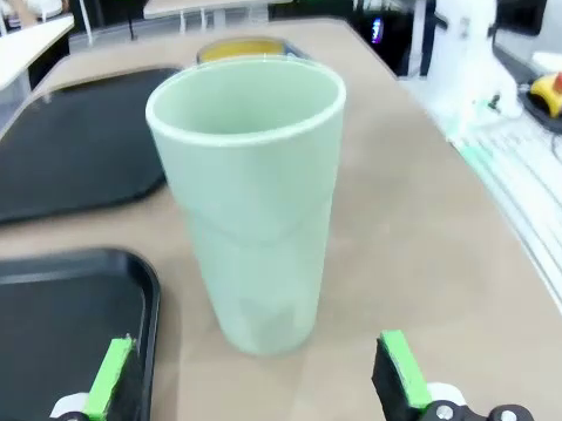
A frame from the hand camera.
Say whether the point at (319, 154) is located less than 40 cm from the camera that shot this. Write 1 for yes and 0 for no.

1

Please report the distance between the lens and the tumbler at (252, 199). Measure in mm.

166 mm

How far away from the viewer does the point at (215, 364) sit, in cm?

25.0 cm

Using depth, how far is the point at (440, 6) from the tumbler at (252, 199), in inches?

27.8 in

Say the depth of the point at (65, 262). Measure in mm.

309 mm

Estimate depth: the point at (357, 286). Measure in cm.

29.3 cm

